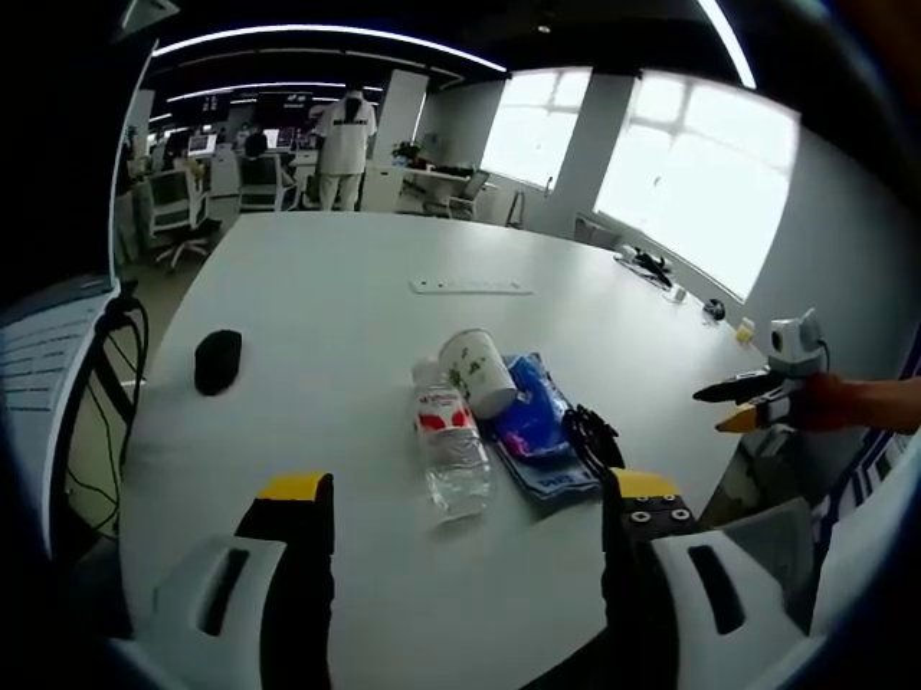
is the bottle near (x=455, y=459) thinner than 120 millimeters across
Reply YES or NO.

YES

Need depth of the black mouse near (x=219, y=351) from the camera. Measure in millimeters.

261 millimeters from the camera.

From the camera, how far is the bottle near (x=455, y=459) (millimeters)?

Its depth is about 244 millimeters.

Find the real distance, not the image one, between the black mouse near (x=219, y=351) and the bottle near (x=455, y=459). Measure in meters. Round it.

Just about 0.29 meters.

